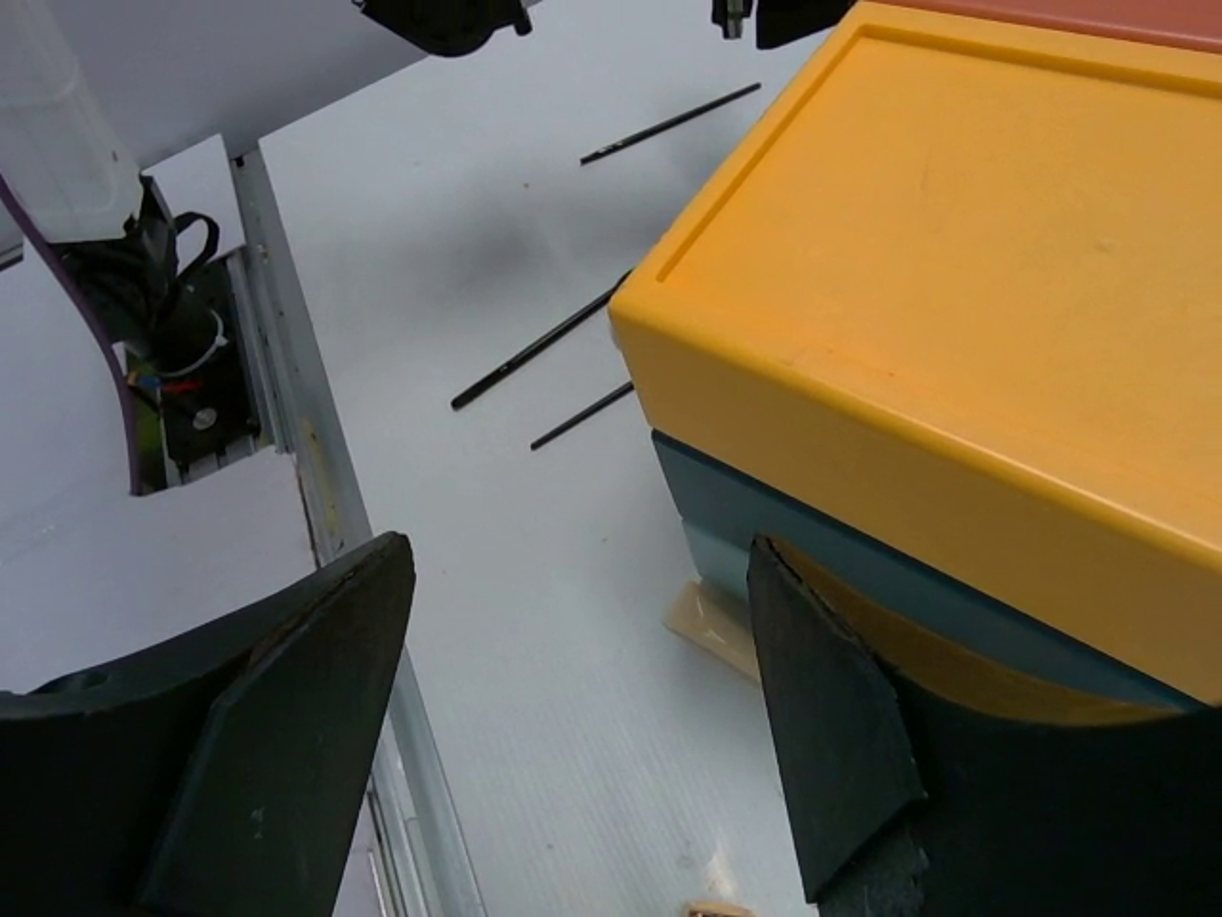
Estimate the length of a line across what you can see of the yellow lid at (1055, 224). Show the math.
True size ≈ 17.2 cm
Endpoints: (895, 544), (1145, 45)
Apparent size = √((1145 − 895)² + (544 − 45)²) = 558 px
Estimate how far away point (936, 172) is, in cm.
22.6
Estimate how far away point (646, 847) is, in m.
0.37
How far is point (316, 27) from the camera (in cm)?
72.9
